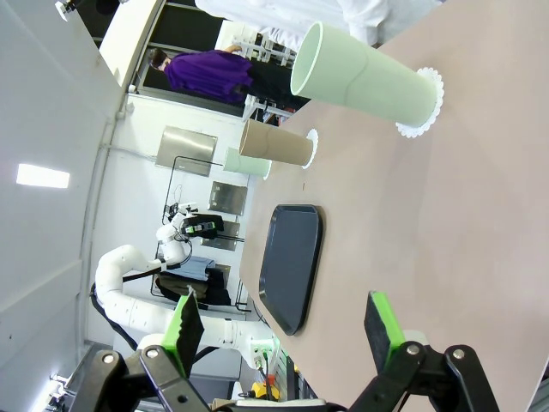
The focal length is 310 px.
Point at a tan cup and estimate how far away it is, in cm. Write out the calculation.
Position in the image: (263, 141)
Edge pixels: (273, 160), (280, 129)
Apparent span = √((280 - 273)² + (160 - 129)²) = 32 px
True span ≈ 7.1 cm
Distance from the camera = focal length × true span / apparent span = 310 × 7.1 / 32 = 68.8 cm
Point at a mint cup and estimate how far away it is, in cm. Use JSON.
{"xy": [338, 70], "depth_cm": 27.8}
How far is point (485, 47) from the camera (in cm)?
23.9
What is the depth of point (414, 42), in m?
0.365
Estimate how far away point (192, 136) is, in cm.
436.4
